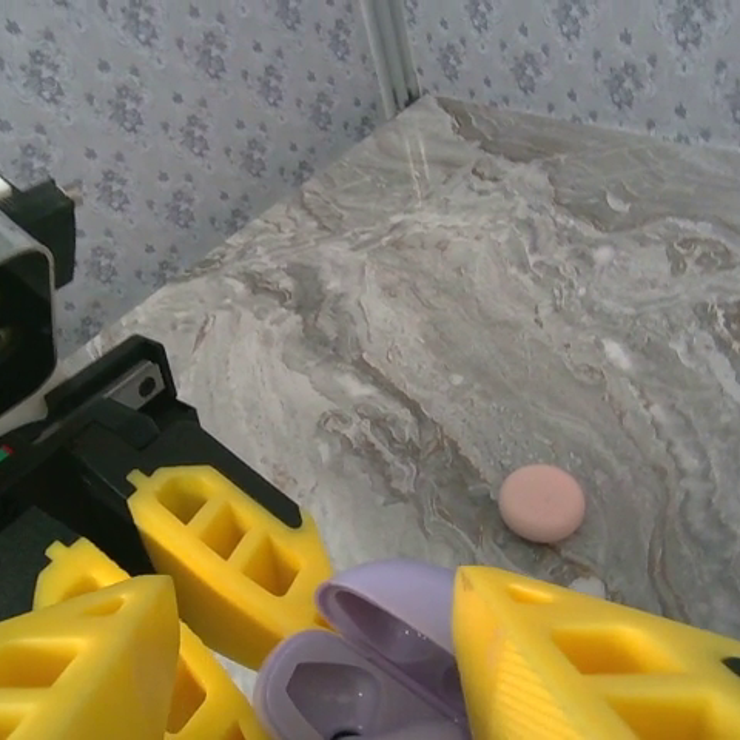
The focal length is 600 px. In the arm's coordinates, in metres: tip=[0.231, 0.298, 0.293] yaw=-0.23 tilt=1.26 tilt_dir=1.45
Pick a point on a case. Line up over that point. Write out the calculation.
Case: at (383, 674)
Going straight down, the gripper lands at: (349, 646)
Gap right in the image ≈ 0.005 m
Gap up in the image ≈ -0.003 m
Image right, in the arm's axes = (cos(yaw), sin(yaw)) = (cos(-0.23), sin(-0.23)) = (0.974, -0.228)
Image up, in the arm's axes = (-sin(yaw), cos(yaw)) = (0.228, 0.974)
Move = gap right · image right + gap up · image up = 0.005 · (0.974, -0.228) + (-0.003) · (0.228, 0.974) = (0.004, -0.004) m
New position = tip + move = (0.231, 0.298) + (0.004, -0.004) = (0.235, 0.294) m
Distance to move = √(0.004² + (-0.004)²) = 0.006 m
Lined up before moving (within 0.02 m)? 0.006 < 0.02, so yes
